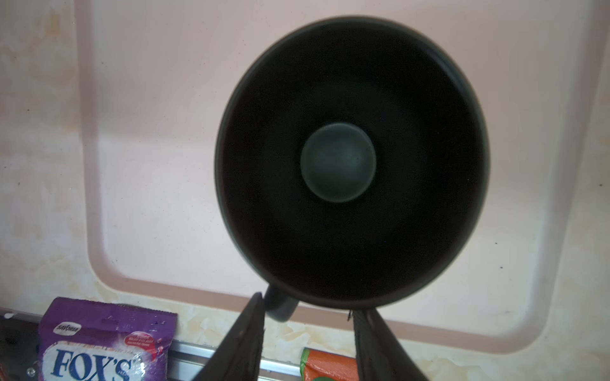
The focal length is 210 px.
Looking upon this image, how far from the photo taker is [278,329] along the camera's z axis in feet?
0.637

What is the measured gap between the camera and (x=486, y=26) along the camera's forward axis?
0.488ft

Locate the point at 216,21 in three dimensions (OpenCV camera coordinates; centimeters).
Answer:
(-7.2, -12.2, 17.1)

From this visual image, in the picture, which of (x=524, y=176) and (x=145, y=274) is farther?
(x=145, y=274)

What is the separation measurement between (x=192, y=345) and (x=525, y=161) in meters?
0.319

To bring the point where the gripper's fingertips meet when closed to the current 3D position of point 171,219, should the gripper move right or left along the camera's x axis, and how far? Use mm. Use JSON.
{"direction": "left", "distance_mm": 123}

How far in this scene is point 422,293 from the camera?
173 mm

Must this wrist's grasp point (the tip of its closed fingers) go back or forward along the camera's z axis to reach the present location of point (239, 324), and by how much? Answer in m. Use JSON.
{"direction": "back", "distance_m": 0.019}

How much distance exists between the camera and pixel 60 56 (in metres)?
0.194

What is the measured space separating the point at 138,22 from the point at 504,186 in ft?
1.035

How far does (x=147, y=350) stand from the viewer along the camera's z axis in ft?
0.643

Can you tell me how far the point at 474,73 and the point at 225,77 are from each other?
0.188 meters

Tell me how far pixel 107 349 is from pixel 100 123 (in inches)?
7.57

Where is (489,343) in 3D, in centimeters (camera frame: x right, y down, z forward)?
(14.3, 11.6, 16.7)

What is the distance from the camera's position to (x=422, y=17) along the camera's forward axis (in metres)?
0.153

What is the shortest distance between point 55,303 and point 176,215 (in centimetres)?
16.0

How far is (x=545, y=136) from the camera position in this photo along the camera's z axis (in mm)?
151

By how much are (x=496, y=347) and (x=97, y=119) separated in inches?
15.01

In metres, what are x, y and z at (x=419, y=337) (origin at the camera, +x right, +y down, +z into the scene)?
(0.091, 0.114, 0.171)

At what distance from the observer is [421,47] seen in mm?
71

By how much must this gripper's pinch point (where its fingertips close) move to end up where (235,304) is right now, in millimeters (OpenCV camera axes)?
(-65, 52, 101)

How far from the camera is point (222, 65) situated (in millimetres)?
174

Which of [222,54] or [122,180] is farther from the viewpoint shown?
[122,180]

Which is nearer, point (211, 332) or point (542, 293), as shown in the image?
point (542, 293)

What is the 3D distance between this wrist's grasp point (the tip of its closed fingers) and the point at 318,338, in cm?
12.3
